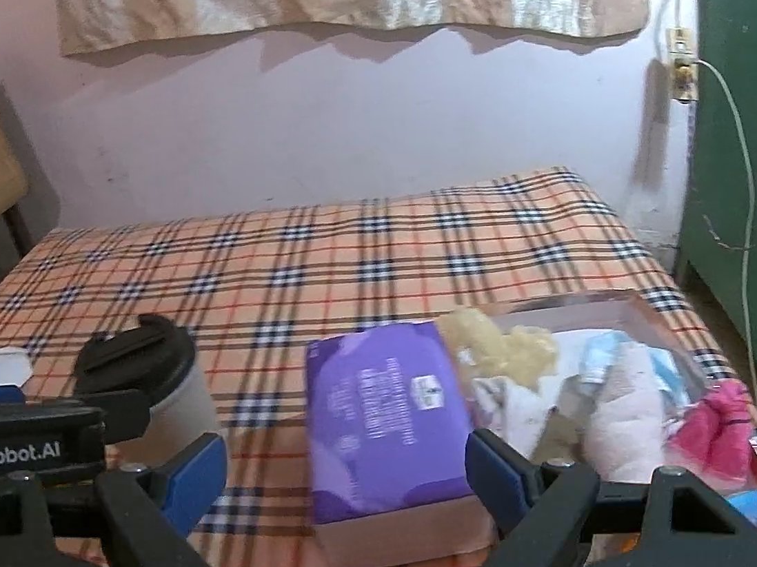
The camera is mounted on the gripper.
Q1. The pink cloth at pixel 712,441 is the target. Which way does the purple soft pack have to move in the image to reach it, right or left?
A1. Right

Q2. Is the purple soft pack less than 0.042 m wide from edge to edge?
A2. No

